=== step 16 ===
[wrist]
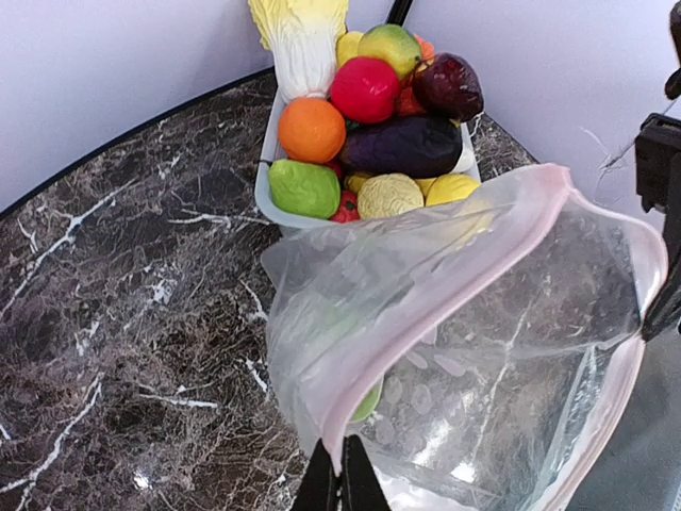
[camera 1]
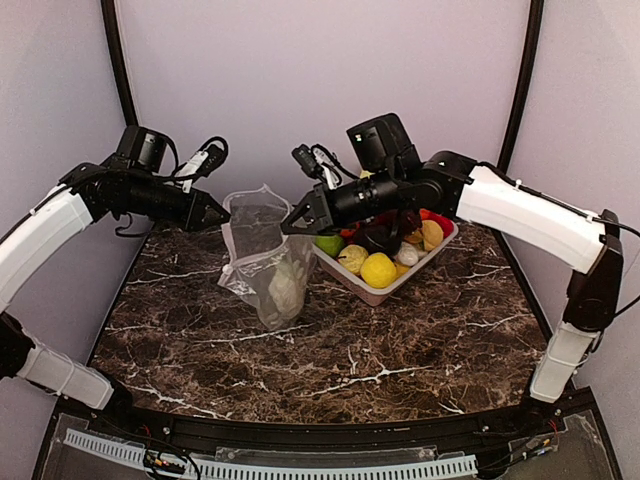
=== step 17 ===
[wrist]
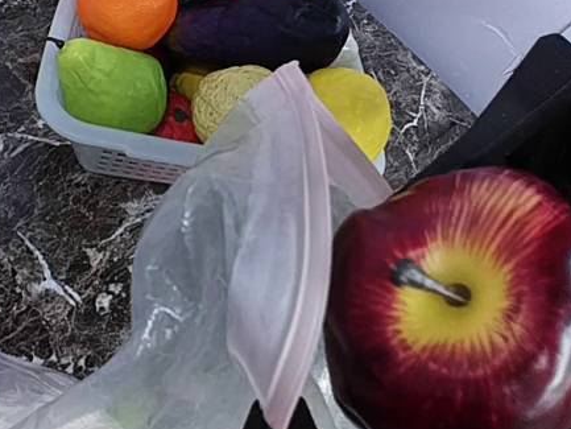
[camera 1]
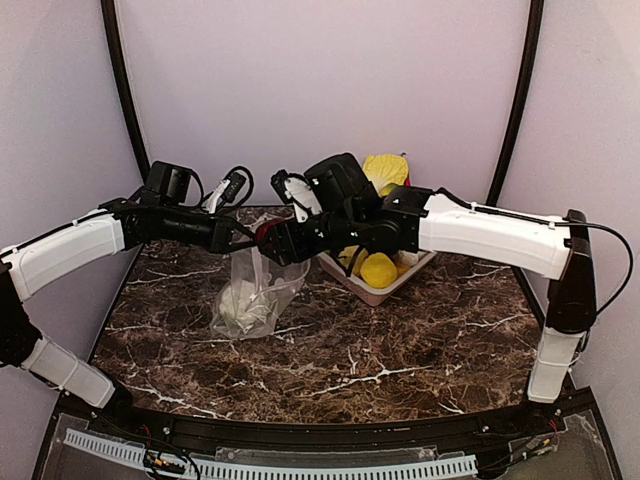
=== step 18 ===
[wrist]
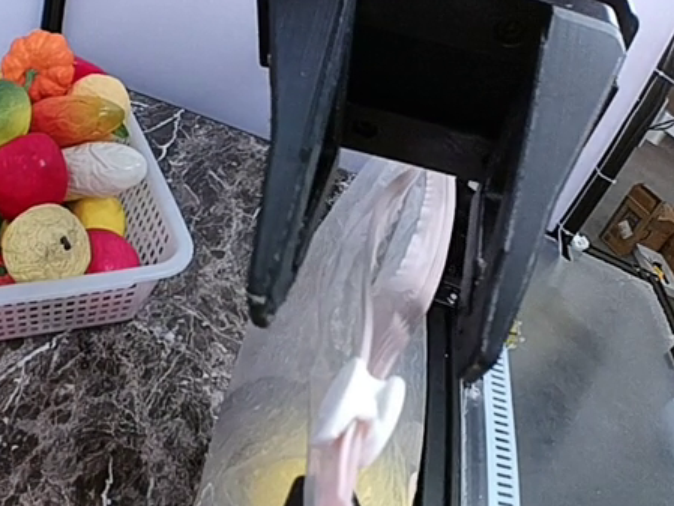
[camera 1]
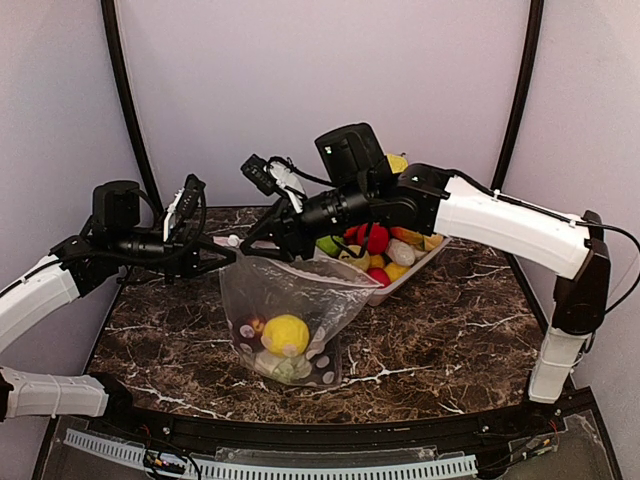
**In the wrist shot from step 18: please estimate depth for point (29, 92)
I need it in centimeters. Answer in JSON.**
{"answer_cm": 41.9}

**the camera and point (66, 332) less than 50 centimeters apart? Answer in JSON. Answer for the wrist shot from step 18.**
{"answer": true}

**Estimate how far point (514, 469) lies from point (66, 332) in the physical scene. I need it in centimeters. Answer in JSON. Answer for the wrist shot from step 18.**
{"answer_cm": 45.5}

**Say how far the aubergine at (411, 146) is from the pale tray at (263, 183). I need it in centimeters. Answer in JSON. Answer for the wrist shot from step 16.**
{"answer_cm": 15.5}

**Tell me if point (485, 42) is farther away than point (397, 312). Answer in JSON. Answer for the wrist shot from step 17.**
{"answer": true}

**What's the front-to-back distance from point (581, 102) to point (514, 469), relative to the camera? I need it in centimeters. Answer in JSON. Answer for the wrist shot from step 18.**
{"answer_cm": 38.5}

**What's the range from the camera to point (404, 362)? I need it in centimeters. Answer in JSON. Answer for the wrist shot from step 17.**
{"answer_cm": 7.7}

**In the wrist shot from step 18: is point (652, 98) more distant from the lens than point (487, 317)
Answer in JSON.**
{"answer": true}

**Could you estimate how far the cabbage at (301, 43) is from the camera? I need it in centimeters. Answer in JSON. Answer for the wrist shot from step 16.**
{"answer_cm": 37.4}

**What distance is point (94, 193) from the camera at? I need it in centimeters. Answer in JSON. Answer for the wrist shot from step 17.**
{"answer_cm": 33.8}

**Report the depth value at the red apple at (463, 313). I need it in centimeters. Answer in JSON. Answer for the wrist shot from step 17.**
{"answer_cm": 7.6}

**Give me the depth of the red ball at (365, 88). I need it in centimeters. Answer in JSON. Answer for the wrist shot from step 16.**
{"answer_cm": 34.8}

